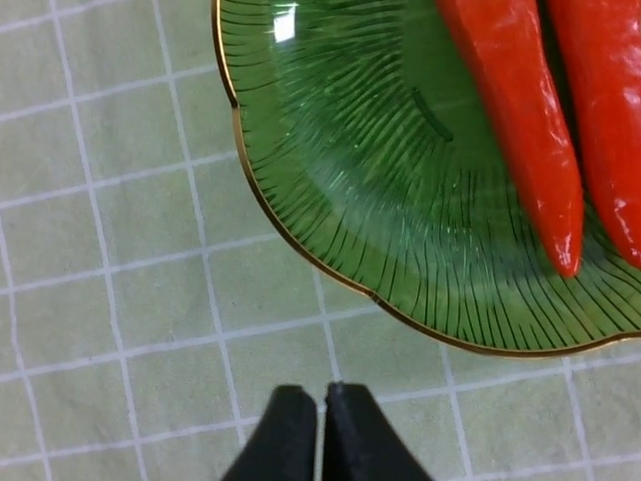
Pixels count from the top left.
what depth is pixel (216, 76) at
~0.342 m
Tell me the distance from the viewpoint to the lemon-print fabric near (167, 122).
lemon-print fabric not visible
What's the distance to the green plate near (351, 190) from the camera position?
~0.324 m
